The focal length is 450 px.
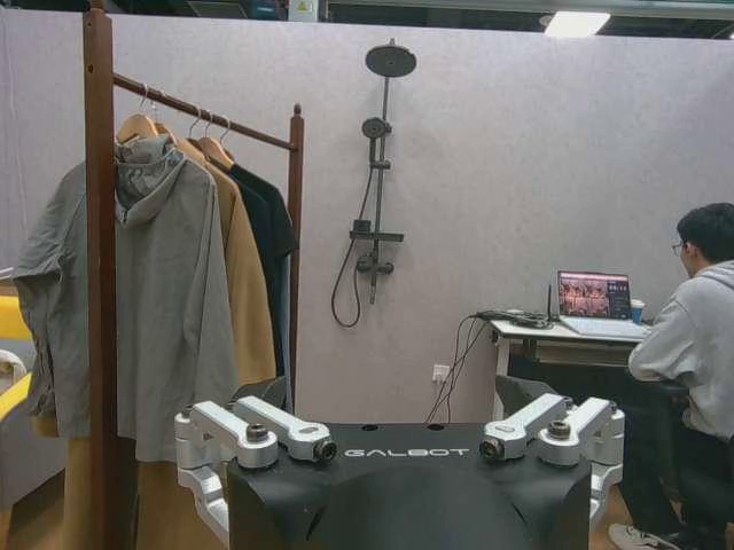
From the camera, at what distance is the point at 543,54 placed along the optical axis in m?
2.27

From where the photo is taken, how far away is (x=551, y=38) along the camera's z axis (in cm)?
219.6

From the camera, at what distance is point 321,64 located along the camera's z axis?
2.33 meters

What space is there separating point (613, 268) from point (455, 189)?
92.6cm

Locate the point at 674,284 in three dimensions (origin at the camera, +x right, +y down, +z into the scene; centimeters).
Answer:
(160.4, 1.7, 235.3)

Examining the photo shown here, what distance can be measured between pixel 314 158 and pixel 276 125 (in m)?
0.26

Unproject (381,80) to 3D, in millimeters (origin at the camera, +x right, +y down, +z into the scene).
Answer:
(62, -1038, 2322)

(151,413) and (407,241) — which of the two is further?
(407,241)

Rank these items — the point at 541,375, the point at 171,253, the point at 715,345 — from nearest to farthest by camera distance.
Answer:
the point at 171,253, the point at 715,345, the point at 541,375

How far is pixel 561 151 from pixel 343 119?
1.14m

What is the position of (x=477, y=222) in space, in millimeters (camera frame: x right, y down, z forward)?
(568, -308, 2370)

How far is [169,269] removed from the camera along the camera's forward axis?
0.94 m

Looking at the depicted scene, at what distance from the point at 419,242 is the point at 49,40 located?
7.338 feet

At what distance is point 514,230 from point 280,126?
4.413 ft

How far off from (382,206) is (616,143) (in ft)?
4.07

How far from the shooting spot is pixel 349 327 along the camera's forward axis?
8.055ft

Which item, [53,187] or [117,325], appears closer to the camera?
[117,325]

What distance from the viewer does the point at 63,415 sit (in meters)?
1.03

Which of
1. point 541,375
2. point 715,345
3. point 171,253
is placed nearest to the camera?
point 171,253

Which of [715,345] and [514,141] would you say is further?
[514,141]

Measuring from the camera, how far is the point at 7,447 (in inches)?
56.62

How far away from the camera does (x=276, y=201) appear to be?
1114 millimetres

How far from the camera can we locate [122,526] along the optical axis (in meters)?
1.05
